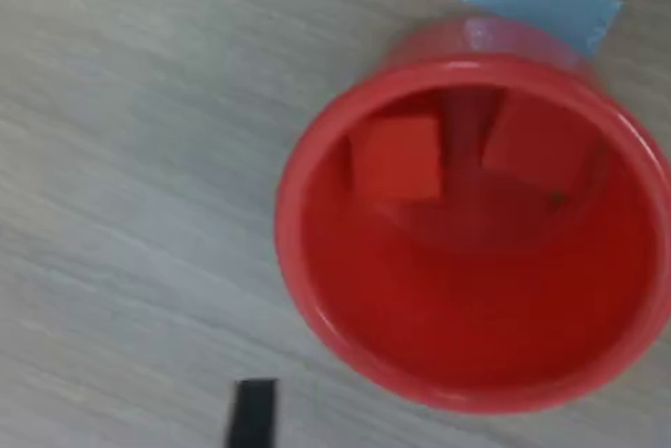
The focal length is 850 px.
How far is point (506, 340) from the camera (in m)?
0.231
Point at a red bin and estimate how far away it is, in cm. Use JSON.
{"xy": [482, 219], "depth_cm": 27.2}
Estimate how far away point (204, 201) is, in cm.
30.0
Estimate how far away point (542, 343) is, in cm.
22.3
